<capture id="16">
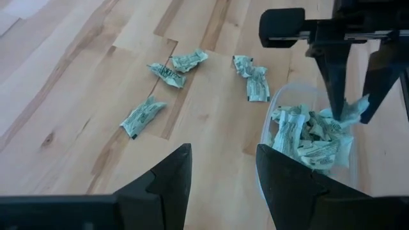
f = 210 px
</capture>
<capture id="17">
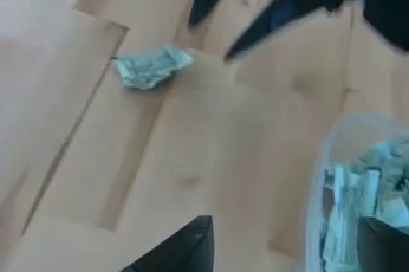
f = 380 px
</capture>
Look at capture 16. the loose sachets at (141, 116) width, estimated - 2 cm
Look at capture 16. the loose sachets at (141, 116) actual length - 5 cm
